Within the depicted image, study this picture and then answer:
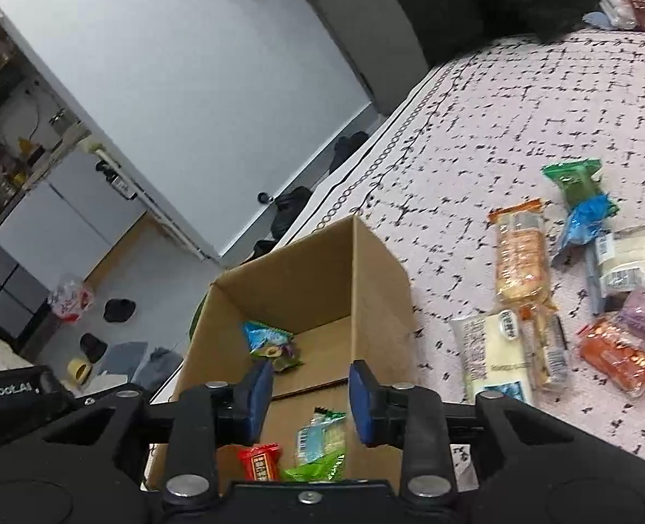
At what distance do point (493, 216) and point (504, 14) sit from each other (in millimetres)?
379

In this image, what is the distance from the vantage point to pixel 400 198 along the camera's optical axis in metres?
0.444

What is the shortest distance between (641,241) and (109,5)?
4.695 ft

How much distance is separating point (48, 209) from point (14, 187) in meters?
0.399

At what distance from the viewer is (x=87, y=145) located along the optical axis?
1.407 m

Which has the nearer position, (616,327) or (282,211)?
(616,327)

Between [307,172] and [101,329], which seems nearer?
[307,172]

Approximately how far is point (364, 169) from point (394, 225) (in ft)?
0.407

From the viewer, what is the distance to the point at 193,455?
0.064 meters

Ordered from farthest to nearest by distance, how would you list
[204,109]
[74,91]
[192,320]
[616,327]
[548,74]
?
[192,320] → [204,109] → [74,91] → [548,74] → [616,327]

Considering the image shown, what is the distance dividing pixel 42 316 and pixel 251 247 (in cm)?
209.6

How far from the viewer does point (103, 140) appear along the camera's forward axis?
117.9 cm

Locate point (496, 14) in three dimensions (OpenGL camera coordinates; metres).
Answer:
(0.260, 0.368, -0.491)

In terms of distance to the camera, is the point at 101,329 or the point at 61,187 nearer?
the point at 101,329

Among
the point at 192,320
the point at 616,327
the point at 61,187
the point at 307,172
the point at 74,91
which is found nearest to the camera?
the point at 616,327

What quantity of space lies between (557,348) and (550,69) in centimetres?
39.2

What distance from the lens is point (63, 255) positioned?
2.143 m

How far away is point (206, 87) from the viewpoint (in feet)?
4.170

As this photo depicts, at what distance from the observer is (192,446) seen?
0.067 metres

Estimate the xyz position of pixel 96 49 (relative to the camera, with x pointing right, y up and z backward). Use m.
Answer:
(-0.699, 0.669, -1.020)

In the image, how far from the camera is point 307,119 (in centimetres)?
152.4

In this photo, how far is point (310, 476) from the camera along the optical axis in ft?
0.786

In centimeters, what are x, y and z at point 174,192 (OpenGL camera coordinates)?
(-49.4, 23.5, -130.9)
